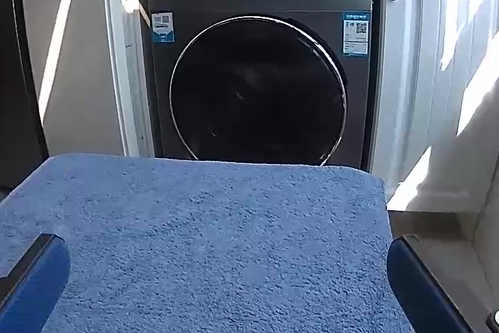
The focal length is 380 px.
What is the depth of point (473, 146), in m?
0.939
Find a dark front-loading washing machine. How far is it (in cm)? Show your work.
Position in the image: (260, 45)
Edge pixels: (151, 61), (371, 61)
Size in the image = 371 − 151 = 220 px
True size ≈ 59.4 cm
Distance = focal length × true size / size in the image = 380 × 59.4 / 220 = 102.6 cm
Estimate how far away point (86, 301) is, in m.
0.367
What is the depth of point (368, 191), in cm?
55.1
